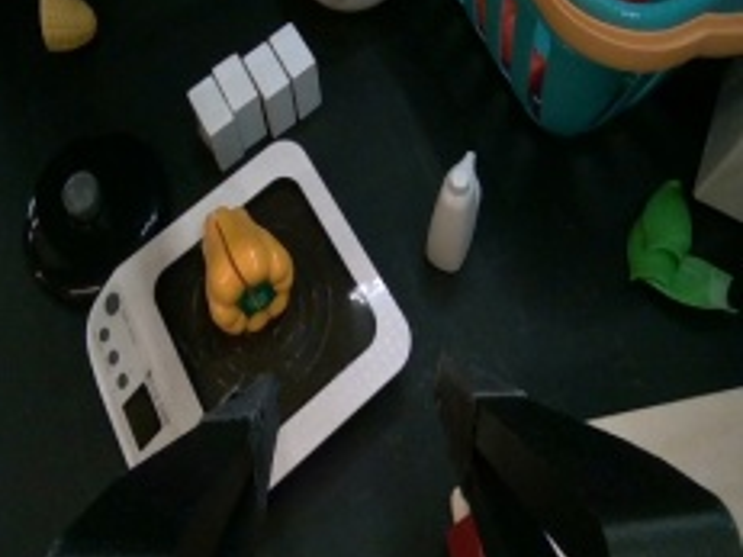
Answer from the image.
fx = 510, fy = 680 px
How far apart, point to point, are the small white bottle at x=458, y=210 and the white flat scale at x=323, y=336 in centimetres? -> Approximately 10.2cm
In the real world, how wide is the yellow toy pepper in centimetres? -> Approximately 5.0cm
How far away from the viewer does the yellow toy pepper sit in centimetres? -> Approximately 28.7cm
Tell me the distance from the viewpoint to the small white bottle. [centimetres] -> Approximately 31.1cm
